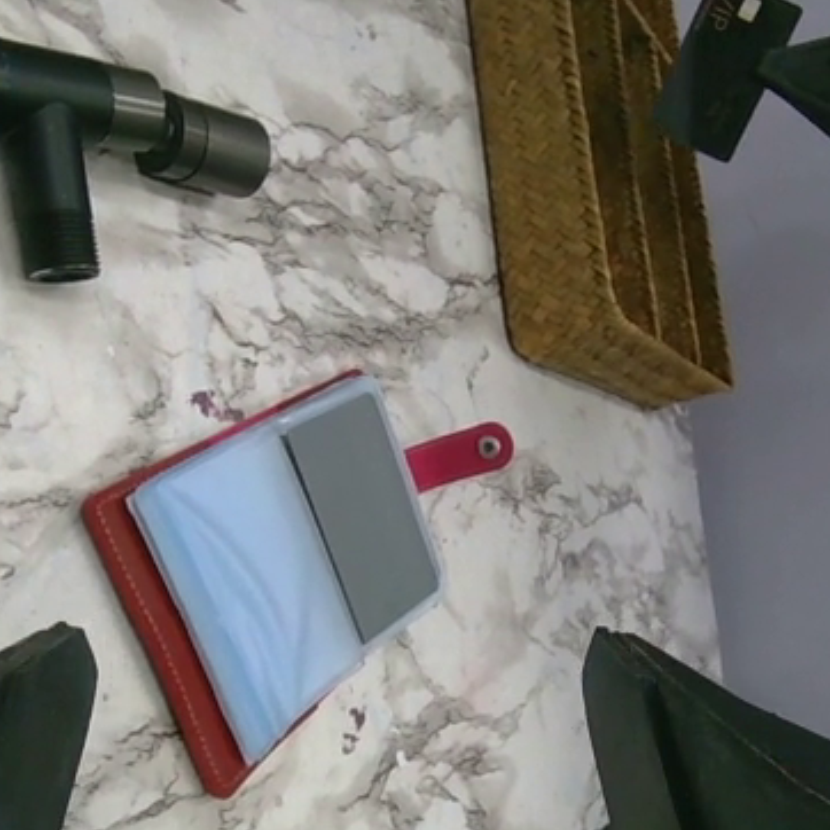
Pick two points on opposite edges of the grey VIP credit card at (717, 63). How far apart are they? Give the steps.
Actual size: about 5.0 cm
Endpoints: (682, 46), (763, 86)
Apparent size = sqrt((763 - 682)^2 + (86 - 46)^2) = 90 px
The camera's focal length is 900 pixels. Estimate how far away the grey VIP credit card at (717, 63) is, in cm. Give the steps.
Depth = focal length * actual size / apparent size = 900 * 5.0 / 90 = 50.0 cm
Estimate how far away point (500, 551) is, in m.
0.472
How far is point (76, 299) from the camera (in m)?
0.271
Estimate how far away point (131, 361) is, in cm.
28.6
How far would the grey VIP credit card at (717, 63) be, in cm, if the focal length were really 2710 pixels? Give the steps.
Depth = focal length * actual size / apparent size = 2710 * 5.0 / 90 = 150.6 cm
